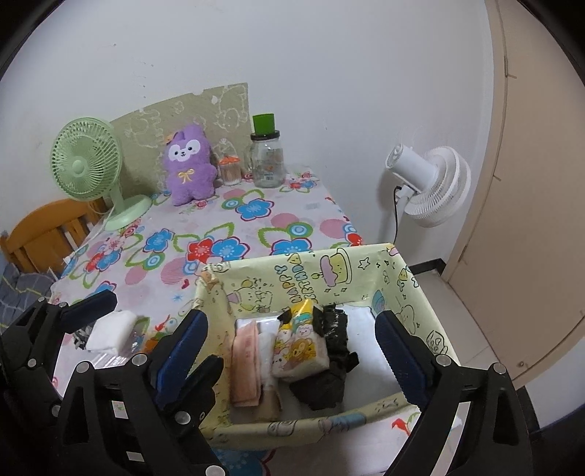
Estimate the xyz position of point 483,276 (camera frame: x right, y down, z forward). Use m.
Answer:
(1.022, 0.136, 0.859)

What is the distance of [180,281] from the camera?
1.082ft

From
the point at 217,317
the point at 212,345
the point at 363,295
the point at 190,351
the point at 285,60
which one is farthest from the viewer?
the point at 285,60

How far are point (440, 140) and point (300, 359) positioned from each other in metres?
0.944

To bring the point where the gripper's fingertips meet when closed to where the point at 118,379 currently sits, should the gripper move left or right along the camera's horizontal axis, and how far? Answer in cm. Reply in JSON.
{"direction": "left", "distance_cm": 6.3}

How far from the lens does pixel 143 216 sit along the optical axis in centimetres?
51.3

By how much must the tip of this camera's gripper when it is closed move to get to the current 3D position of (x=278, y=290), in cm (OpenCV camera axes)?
(-1.3, 0.4, 10.1)

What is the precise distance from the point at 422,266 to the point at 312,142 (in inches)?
40.14

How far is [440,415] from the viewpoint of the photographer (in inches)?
1.60

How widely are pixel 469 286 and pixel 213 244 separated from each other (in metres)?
1.318

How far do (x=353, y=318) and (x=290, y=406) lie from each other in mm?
128

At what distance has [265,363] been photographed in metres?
0.197

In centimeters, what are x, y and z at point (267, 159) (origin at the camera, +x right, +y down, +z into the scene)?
(-5.6, -22.1, 51.5)

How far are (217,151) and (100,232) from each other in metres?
0.431

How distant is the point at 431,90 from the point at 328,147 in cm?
48.1

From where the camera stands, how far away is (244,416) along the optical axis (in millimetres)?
168

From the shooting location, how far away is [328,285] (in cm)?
23.5

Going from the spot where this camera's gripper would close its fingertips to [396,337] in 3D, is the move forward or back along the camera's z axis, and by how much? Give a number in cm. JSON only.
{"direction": "back", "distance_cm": 4.5}

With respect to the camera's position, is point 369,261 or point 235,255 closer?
point 369,261

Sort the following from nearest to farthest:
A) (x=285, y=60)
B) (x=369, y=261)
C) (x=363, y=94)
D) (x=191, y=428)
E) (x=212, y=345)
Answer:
(x=191, y=428)
(x=212, y=345)
(x=369, y=261)
(x=285, y=60)
(x=363, y=94)

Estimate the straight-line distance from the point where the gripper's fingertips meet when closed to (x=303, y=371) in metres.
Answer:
0.081

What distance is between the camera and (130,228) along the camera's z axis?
47.3 cm

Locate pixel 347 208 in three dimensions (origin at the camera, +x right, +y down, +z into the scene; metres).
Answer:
(0.212, -0.161, 0.821)

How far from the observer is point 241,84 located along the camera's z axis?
491 millimetres

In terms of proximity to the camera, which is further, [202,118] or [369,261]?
[202,118]

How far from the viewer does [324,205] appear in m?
0.482

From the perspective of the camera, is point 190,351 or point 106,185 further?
point 106,185
